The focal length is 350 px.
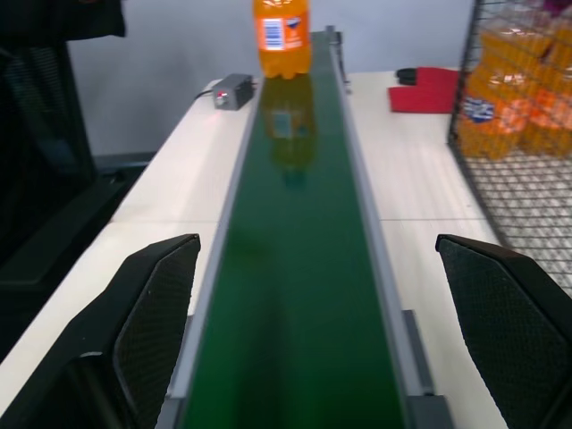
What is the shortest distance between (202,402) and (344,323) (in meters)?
0.07

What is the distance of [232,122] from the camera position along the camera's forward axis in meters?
0.52

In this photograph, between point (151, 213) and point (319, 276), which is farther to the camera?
point (151, 213)

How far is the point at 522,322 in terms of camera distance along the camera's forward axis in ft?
0.22

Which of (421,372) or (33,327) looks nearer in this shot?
(421,372)

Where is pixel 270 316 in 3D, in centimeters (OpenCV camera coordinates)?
(-0.7, 4.5, 15.7)

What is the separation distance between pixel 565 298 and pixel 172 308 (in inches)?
3.06

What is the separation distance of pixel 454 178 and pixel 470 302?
0.30 m

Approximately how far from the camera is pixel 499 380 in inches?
2.87

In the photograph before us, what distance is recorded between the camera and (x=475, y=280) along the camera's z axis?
83 millimetres

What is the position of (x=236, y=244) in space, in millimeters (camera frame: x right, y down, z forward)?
(-27, 16, 197)

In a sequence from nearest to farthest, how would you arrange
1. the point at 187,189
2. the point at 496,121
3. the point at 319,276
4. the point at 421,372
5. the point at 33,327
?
the point at 421,372 < the point at 319,276 < the point at 33,327 < the point at 496,121 < the point at 187,189

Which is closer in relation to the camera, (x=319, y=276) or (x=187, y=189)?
(x=319, y=276)

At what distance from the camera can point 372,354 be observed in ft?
0.46

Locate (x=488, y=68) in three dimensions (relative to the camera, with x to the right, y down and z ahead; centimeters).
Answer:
(18.5, -13.5, 31.7)

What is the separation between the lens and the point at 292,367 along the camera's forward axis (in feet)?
0.45

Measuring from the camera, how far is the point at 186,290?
8.9 cm

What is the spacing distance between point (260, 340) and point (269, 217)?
0.08m

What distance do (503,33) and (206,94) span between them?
45.4cm

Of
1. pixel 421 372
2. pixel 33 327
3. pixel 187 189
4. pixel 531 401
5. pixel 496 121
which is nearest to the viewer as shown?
pixel 531 401

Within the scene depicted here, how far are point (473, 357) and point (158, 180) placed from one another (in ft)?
1.33

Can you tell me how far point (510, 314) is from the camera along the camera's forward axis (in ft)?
0.23

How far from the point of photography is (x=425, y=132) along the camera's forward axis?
1.372 feet
